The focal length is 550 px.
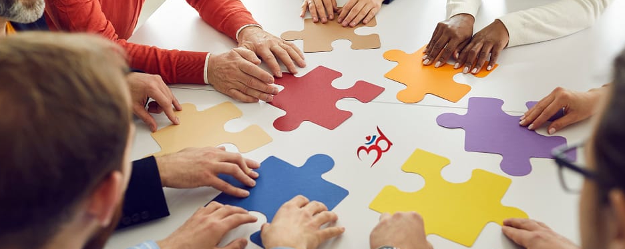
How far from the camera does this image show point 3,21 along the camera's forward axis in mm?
1420

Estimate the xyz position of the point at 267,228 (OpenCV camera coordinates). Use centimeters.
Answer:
(-9, 20, 107)

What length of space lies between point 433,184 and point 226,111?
1.89 feet

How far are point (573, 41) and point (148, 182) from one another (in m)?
1.23

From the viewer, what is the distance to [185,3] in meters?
1.93

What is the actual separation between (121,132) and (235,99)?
782 mm

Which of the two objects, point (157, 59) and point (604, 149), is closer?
point (604, 149)

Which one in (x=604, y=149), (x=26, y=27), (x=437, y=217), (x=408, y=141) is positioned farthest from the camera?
(x=26, y=27)

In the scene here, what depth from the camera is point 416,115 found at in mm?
1371

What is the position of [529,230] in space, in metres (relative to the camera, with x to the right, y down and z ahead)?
(0.40, 0.20, 1.03)

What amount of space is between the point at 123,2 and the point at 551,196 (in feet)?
4.69

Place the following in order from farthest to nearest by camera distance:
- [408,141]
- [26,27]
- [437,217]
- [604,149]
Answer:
1. [26,27]
2. [408,141]
3. [437,217]
4. [604,149]

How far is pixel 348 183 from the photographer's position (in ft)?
3.91

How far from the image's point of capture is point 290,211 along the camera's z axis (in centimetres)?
110

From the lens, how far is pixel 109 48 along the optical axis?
0.76 meters

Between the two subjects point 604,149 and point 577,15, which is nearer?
point 604,149

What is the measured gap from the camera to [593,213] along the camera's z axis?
65 cm

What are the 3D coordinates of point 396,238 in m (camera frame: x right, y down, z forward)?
(0.16, 0.21, 1.04)

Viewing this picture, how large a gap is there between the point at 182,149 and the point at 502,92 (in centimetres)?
82

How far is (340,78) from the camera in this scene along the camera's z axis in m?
1.52

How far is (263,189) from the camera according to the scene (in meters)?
1.19

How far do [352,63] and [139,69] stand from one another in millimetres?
622

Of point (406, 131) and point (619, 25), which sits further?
point (619, 25)
